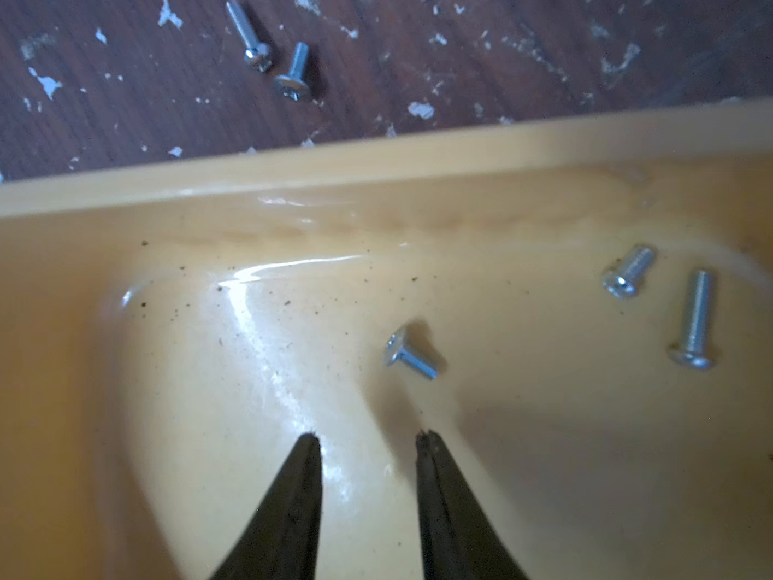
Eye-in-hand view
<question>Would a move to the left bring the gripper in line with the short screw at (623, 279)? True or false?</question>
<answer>false</answer>
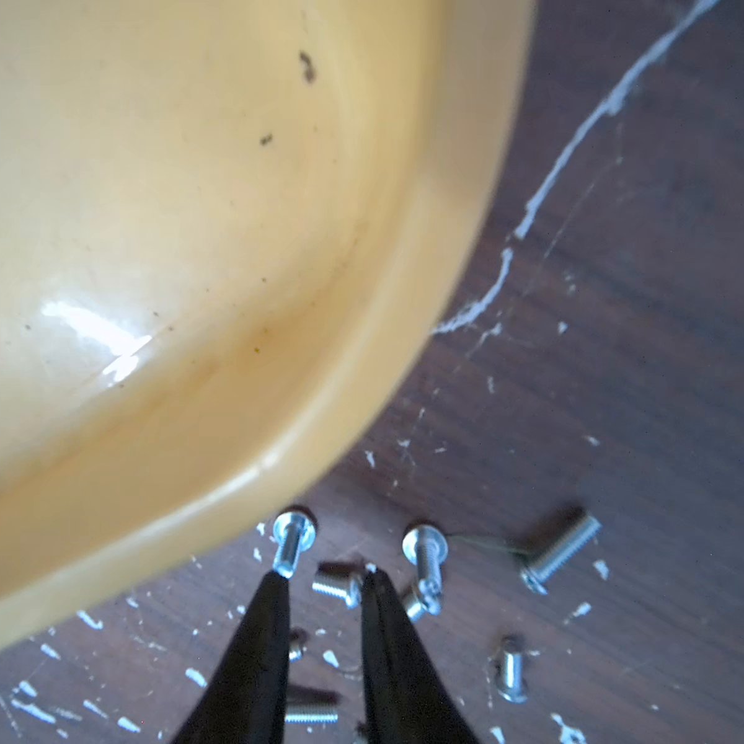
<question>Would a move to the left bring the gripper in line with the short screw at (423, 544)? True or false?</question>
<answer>false</answer>
